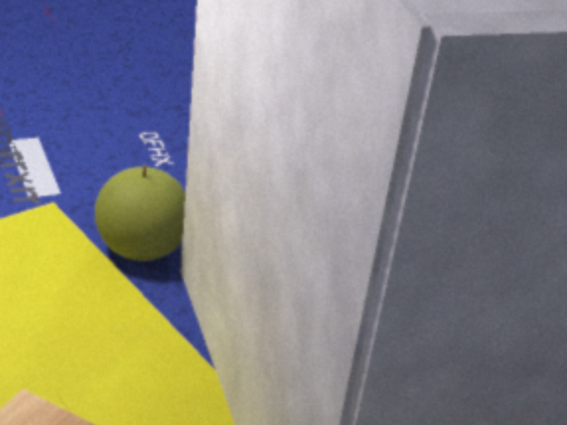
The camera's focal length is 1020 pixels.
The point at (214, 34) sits 639 mm from the camera.
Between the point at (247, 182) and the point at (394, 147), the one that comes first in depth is the point at (394, 147).
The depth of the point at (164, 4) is 1203 mm.
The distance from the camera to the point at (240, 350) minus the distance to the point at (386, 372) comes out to 194 mm.
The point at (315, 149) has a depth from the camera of 479 mm.
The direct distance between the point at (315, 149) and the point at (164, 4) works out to 770 mm.
